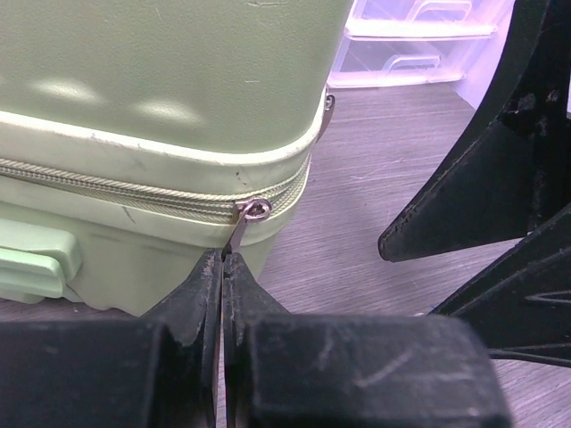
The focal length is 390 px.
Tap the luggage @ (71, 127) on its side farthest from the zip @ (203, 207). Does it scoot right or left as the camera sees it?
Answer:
right
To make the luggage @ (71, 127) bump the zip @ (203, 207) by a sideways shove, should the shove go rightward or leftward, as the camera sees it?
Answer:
rightward
